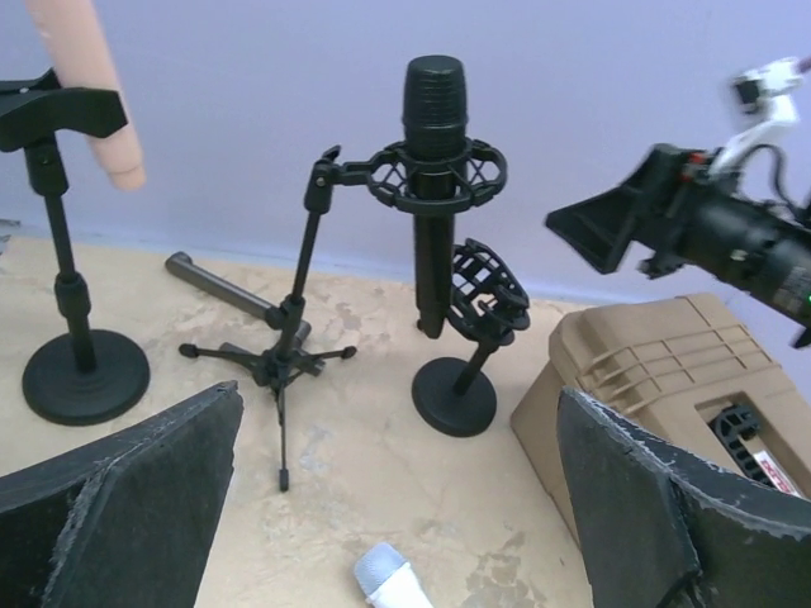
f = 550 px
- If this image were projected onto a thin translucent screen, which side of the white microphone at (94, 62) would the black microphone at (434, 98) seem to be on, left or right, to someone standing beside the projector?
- Right.
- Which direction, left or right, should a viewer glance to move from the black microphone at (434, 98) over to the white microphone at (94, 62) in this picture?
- Left.
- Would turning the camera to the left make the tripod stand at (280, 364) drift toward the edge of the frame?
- No.
